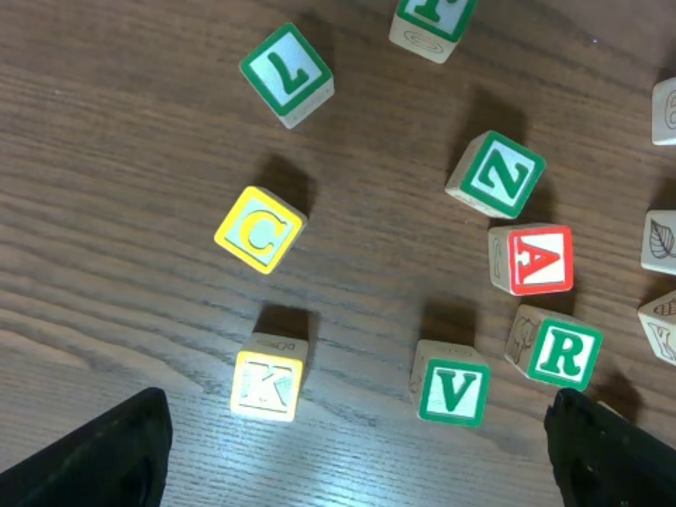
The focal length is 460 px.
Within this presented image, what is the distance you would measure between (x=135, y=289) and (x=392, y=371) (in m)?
0.139

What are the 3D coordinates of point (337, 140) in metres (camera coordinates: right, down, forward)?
(0.000, -0.056, 0.228)

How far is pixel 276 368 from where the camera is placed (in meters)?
0.209

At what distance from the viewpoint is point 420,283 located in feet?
0.769

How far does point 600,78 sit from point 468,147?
0.254 ft

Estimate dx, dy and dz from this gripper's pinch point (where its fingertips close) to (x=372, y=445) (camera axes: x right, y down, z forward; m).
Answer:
(0.016, 0.069, 0.149)

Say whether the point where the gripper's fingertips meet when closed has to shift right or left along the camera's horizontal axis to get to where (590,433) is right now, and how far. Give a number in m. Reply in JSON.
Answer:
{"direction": "right", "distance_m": 0.042}

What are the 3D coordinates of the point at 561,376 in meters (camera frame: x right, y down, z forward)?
(0.104, 0.057, 0.208)

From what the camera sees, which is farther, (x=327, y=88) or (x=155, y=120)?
(x=155, y=120)

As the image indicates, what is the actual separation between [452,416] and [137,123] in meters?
0.208

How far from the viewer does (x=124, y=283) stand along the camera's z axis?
0.779 feet

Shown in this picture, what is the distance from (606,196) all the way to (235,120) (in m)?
0.191

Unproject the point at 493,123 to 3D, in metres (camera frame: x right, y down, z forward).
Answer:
(0.078, -0.065, 0.226)

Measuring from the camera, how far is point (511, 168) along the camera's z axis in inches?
7.80

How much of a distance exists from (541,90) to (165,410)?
0.220 m

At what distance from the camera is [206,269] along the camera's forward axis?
0.774 feet

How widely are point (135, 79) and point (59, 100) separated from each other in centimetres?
3.9

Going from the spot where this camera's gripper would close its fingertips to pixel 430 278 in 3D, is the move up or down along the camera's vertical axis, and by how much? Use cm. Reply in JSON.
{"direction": "up", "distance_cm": 2.1}

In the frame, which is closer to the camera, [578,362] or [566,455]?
[566,455]

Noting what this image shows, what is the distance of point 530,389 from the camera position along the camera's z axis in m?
0.239

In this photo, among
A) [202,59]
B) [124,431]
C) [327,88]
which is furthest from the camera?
[202,59]

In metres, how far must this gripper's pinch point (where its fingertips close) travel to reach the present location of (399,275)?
0.144

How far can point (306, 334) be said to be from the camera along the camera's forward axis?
238 millimetres

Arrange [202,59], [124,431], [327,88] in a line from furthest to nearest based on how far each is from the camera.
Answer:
[202,59] → [327,88] → [124,431]

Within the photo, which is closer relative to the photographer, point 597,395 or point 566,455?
point 566,455

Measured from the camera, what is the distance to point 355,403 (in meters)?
0.242

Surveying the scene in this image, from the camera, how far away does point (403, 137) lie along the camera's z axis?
8.95 inches
